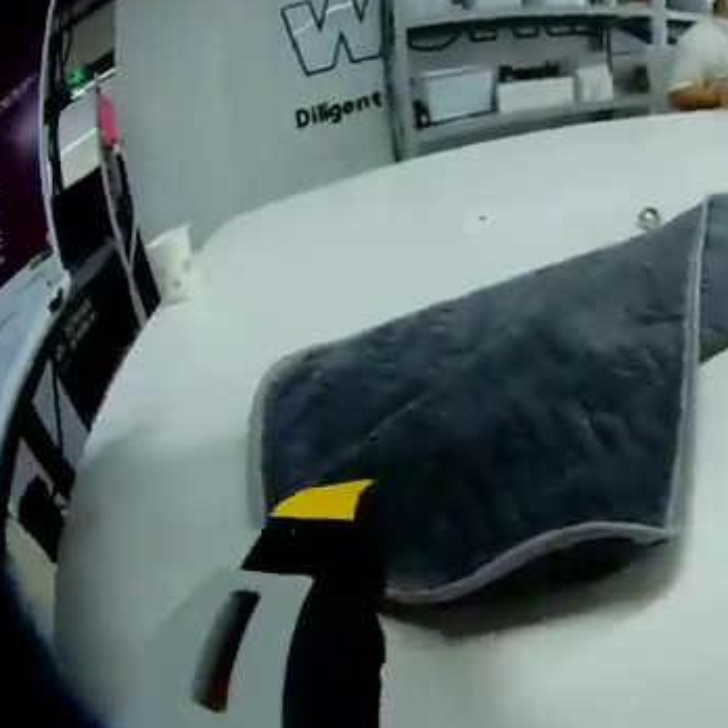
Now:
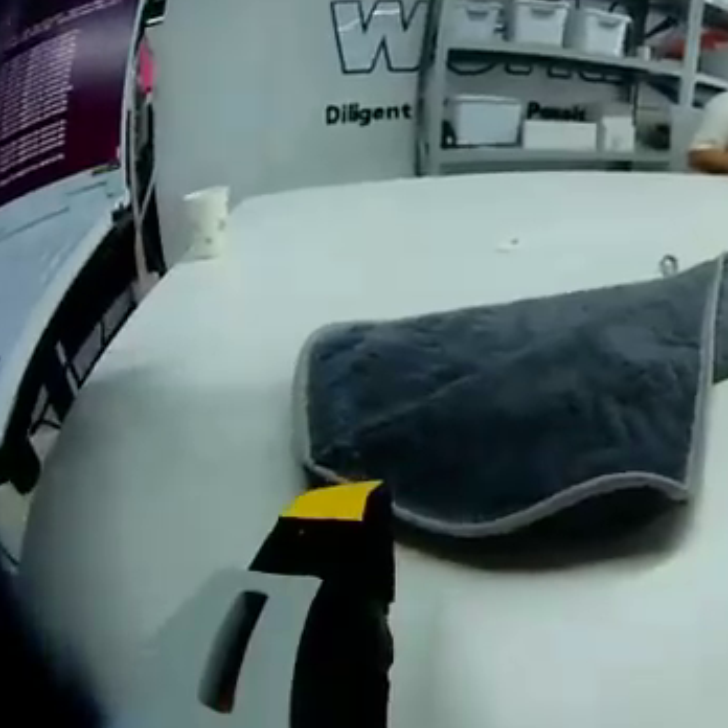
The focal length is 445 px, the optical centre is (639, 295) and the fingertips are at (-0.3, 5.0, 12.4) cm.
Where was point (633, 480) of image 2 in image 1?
[597, 531]
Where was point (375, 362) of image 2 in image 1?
[330, 393]
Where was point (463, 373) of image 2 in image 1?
[415, 393]
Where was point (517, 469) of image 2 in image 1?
[477, 509]
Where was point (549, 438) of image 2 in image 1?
[507, 464]
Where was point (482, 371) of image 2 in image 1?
[432, 388]
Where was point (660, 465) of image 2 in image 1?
[639, 479]
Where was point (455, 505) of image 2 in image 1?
[417, 563]
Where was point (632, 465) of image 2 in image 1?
[603, 493]
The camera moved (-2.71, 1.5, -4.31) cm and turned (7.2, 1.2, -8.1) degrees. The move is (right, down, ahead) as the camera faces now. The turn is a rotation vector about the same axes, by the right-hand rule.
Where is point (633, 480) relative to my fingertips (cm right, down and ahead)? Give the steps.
Match in image 1: (597, 531)
Lens distortion: too large to triangulate
Estimated depth: about 15.8 cm
Right of the camera: about -0.2 cm
Down from the camera: about 7.0 cm
From the fingertips = (right, down, depth) - fingertips = (-0.2, 7.0, 15.8) - (-0.3, 5.0, 12.4) = (0.1, 2.0, 3.4) cm
Would the fingertips close on that exact spot? no
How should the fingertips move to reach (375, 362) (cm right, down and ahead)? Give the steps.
Match in image 1: (330, 393)
Lens distortion: too large to triangulate
Estimated depth: about 24.3 cm
Right of the camera: about -16.6 cm
Down from the camera: about 4.3 cm
From the fingertips = (right, down, depth) - fingertips = (-16.6, 4.3, 24.3) - (-0.3, 5.0, 12.4) = (-16.3, -0.7, 11.9) cm
Would the fingertips close on that exact spot? no
